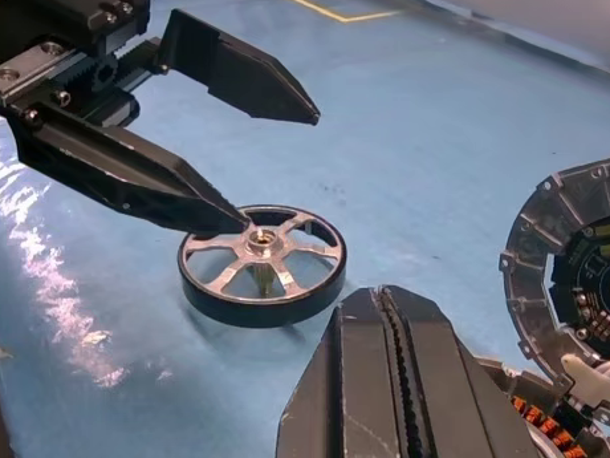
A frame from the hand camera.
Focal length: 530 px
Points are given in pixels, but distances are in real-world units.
The estimated distance from the spot at pixel 541,197 to the spot at pixel 517,93 is 398 mm.
The vector from the spot at pixel 375,418 to the spot at pixel 70,9 has a length of 170 mm.
The estimated depth of the spot at pixel 330,4 from the camera is 800 mm.
The spot at pixel 517,93 is at a depth of 534 mm.
Measured point to point, the spot at pixel 242,86 and the spot at pixel 330,4 are 639 mm apart.
Relative to the camera, the spot at pixel 541,197 sits at a depth of 182 mm.
Weighing the spot at pixel 70,9 against the spot at pixel 242,86 for camera distance, the nearer is the spot at pixel 70,9.
